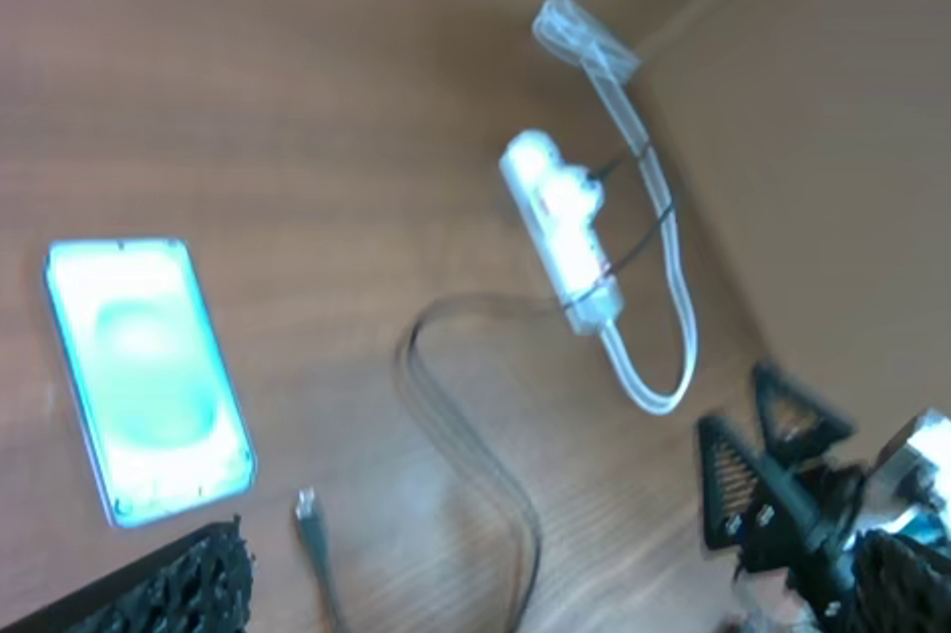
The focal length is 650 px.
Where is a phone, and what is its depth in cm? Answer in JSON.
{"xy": [171, 455], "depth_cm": 33.8}
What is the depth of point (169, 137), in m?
0.414
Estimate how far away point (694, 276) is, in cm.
86.3
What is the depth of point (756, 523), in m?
0.367
